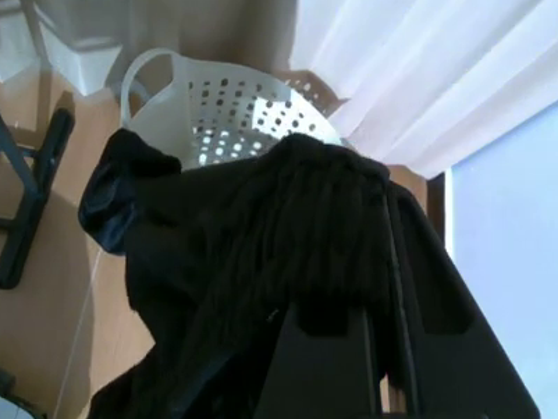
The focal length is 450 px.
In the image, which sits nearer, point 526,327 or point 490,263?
point 526,327

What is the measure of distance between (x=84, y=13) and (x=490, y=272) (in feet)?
3.232

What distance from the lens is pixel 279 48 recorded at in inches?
34.67

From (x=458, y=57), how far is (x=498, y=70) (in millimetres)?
87

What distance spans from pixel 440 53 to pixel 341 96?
25.7 centimetres

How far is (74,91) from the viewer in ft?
3.666

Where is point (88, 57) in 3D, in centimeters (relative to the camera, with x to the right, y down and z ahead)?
(-39.8, -32.1, 101.0)

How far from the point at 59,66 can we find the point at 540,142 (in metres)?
1.090

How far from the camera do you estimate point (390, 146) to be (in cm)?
118.7

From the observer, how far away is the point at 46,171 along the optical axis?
102.1cm

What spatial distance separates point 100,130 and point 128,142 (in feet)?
1.326

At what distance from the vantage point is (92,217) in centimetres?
78.2

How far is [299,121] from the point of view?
958 millimetres

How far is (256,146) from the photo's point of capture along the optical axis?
1109 millimetres

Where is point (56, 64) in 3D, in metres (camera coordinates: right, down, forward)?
(-0.507, -0.334, 1.107)

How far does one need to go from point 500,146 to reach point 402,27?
1.401 feet

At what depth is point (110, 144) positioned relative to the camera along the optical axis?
0.748 m

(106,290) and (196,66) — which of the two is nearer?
(196,66)

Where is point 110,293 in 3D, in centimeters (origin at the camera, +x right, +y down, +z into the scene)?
(-35.0, 17.7, 100.0)

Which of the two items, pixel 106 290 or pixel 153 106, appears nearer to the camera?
pixel 153 106

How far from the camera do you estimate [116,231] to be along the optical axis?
0.754 meters
